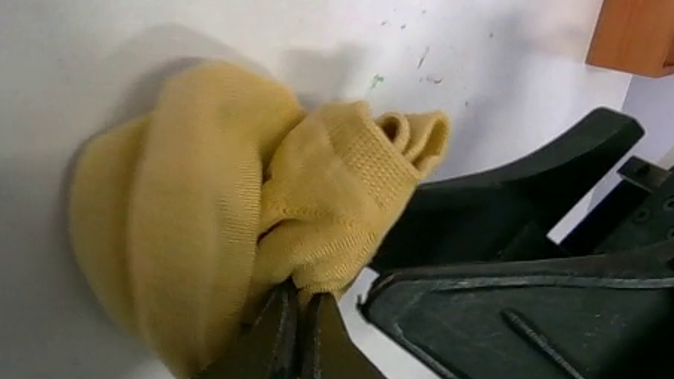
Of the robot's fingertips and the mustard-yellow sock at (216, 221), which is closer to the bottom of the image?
the robot's fingertips
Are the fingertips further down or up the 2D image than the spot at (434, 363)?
up
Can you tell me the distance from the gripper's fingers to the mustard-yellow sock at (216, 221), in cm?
4.2
